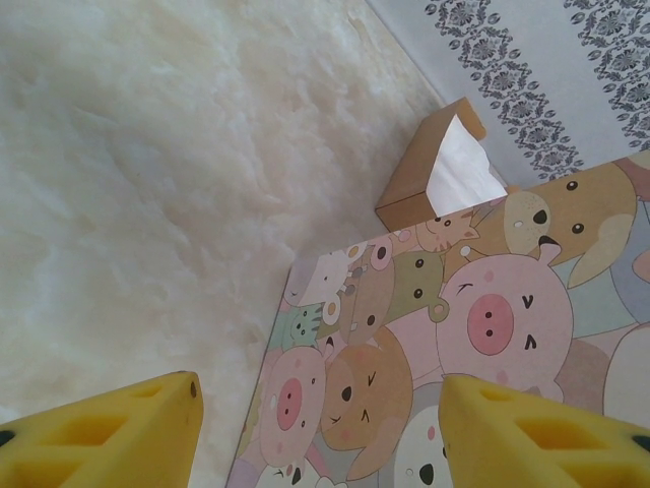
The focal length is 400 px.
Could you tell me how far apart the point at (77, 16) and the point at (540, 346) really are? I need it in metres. 0.30 metres or so.
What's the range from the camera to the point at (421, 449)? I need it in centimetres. I'd say 16 centimetres.
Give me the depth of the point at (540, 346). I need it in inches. I'd say 6 inches.
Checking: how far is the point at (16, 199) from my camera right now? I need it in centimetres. Close to 20 centimetres.
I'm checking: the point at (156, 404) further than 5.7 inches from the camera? no
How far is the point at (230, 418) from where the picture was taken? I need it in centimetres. I'd estimate 25 centimetres.
